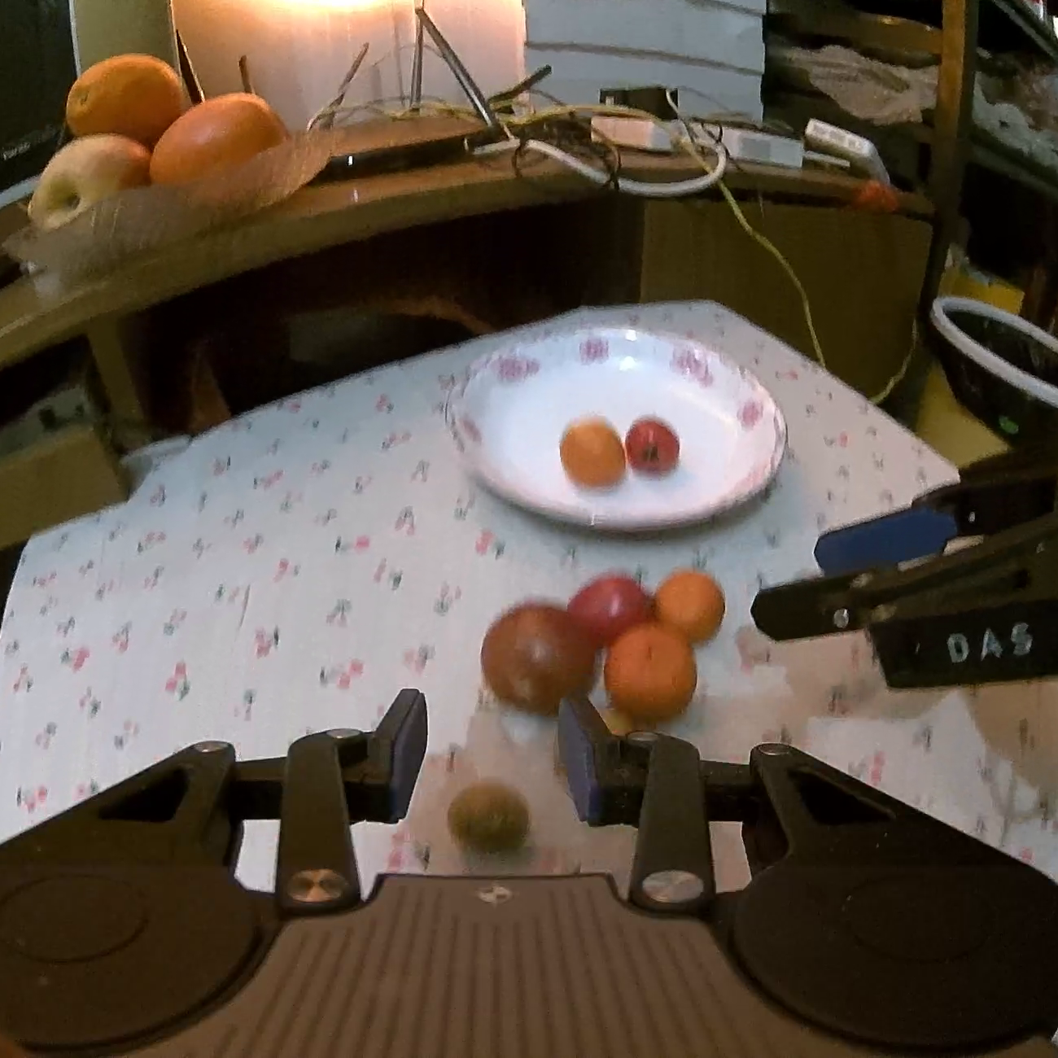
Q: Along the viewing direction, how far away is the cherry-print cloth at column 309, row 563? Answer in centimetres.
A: About 29.2 centimetres
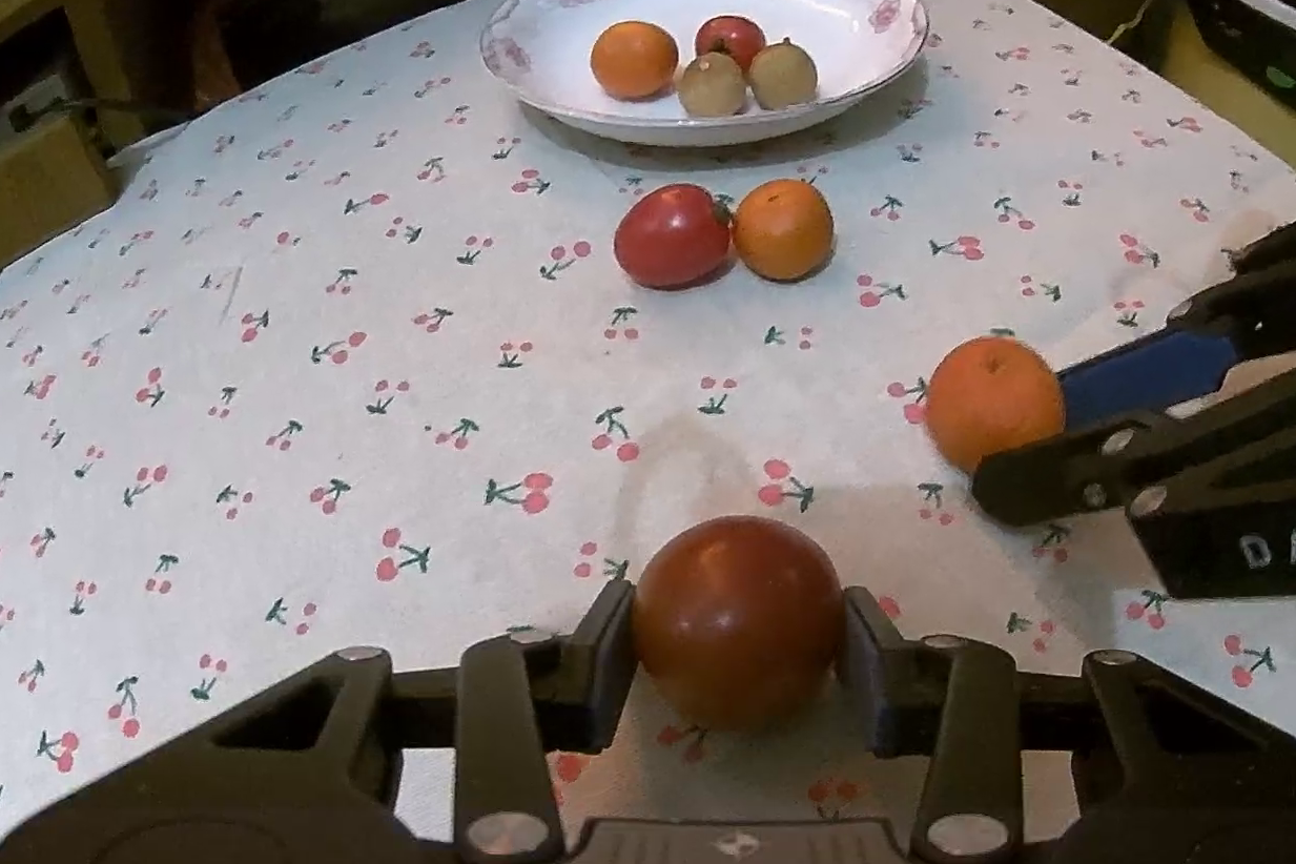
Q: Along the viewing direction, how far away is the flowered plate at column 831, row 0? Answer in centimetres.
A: About 32.8 centimetres
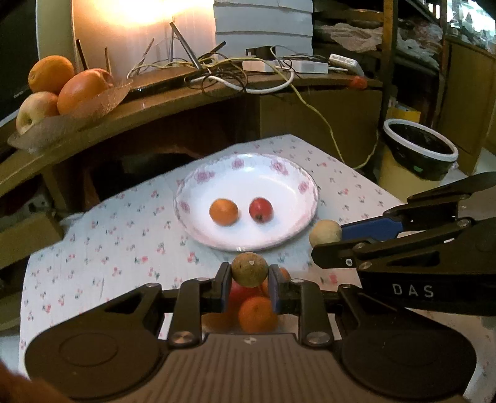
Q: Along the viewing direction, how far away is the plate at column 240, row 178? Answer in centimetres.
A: About 34.9 centimetres
